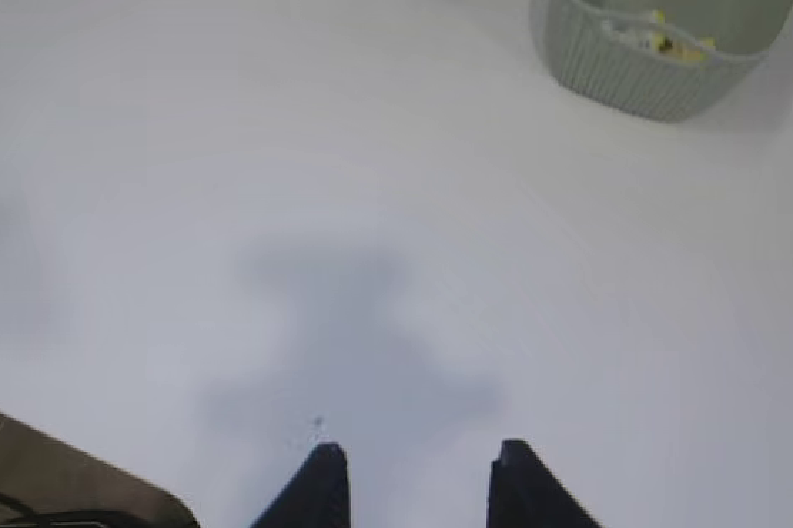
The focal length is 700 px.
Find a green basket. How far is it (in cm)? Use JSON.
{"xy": [635, 64], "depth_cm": 46.1}
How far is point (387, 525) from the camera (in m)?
0.406
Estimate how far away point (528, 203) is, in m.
0.487
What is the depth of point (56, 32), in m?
0.511
